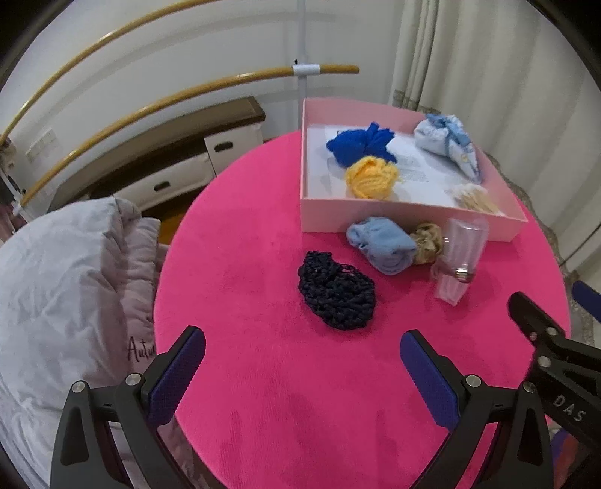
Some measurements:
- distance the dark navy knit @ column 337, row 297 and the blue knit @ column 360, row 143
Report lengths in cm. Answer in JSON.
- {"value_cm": 23.2}
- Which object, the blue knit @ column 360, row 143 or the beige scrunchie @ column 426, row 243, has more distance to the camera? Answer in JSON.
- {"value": "blue knit"}
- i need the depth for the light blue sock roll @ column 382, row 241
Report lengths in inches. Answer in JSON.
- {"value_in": 9.6}
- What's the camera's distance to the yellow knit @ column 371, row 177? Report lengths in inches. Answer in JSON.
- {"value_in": 10.7}
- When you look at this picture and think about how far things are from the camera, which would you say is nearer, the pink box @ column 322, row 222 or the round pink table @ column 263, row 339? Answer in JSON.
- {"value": "round pink table"}
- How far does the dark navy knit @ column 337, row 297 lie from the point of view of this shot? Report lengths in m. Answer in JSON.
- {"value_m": 0.242}
